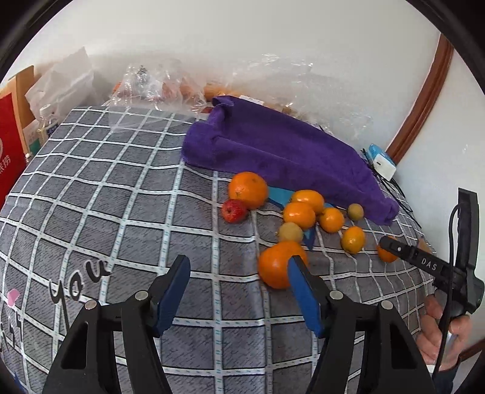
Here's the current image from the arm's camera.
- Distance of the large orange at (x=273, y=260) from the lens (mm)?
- 133 mm
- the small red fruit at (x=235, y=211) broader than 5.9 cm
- no
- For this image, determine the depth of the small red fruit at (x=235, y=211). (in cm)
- 17.0 cm
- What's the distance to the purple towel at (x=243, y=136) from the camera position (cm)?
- 29.1 cm
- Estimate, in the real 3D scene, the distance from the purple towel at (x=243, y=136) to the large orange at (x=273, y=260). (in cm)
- 22.5 cm
